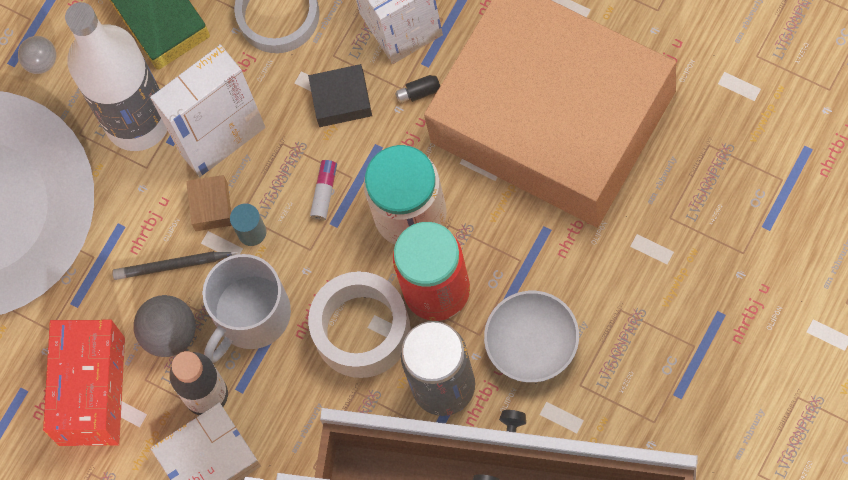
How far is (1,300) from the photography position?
283.2cm

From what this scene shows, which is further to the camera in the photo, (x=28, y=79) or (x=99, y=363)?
(x=28, y=79)

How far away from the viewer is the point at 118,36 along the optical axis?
2.695 metres

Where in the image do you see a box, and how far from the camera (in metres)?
[84, 383], 2.735 metres

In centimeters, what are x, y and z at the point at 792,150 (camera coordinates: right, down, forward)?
(40.0, -9.7, 282.2)

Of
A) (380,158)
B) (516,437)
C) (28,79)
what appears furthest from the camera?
(28,79)

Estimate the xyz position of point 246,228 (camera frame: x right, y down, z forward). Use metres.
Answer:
(-0.191, -0.012, 2.794)

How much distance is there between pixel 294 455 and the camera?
2.768 m

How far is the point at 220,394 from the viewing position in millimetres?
2757

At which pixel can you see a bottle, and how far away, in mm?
(114, 80), 2703 mm

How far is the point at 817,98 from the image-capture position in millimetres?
2837

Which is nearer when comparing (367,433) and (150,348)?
(367,433)

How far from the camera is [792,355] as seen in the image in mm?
2753

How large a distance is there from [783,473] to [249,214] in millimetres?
631

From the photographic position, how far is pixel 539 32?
278.9cm

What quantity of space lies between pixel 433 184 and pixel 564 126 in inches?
6.19

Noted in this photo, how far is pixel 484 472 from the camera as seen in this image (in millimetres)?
2628

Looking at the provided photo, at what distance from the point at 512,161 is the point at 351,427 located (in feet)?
1.172

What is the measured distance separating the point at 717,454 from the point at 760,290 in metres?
0.186
